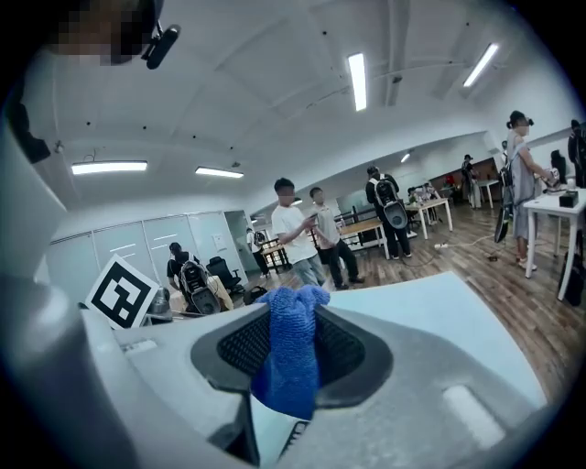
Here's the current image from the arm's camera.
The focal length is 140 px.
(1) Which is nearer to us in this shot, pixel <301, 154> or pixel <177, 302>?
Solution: pixel <177, 302>
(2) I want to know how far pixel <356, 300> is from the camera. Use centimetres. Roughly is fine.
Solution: around 58 cm
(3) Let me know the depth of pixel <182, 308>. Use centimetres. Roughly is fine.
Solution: around 178 cm
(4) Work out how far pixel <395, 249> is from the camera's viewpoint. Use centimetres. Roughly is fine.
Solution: around 226 cm
